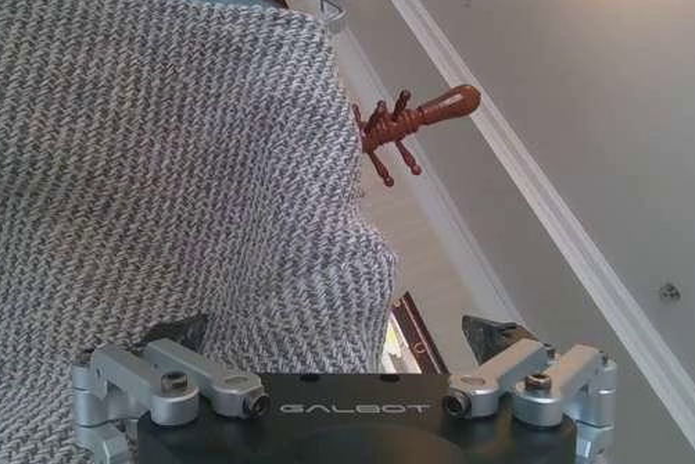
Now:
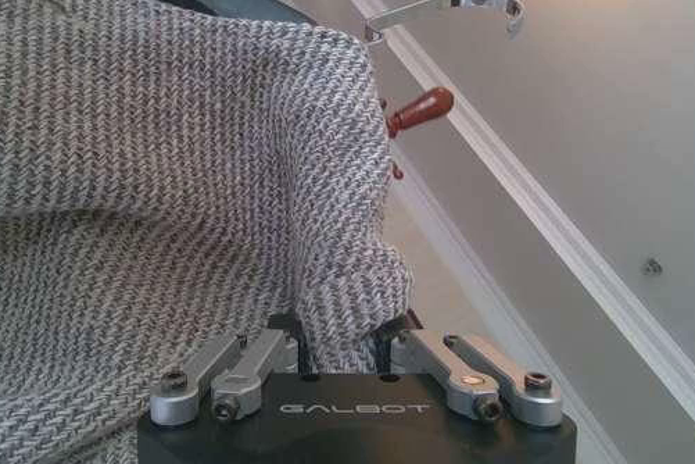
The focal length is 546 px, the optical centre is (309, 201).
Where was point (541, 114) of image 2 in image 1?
[571, 126]
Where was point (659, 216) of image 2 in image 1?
[684, 241]
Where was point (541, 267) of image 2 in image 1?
[555, 282]
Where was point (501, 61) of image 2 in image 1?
[534, 68]
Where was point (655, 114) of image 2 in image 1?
[691, 136]
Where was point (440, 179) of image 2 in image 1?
[459, 183]
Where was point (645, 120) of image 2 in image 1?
[680, 141]
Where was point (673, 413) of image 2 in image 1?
[677, 444]
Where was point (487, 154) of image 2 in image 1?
[510, 162]
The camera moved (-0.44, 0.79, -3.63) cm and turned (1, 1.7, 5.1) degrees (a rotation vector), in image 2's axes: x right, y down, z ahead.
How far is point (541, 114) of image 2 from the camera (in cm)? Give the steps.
In image 1: (571, 126)
Lens distortion: small
Without the rotation = (571, 126) rotated by (-1, -1.7, -5.1) degrees = (544, 115)
Disparity in x = 544 − 541 = 3 px, too small to triangulate
Depth by eye ≈ 265.0 cm
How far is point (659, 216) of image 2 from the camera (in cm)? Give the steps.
In image 1: (684, 241)
Lens distortion: small
Without the rotation = (684, 241) rotated by (-1, -1.7, -5.1) degrees = (663, 218)
Disparity in x = 663 − 659 = 4 px, too small to triangulate
Depth by eye ≈ 221.0 cm
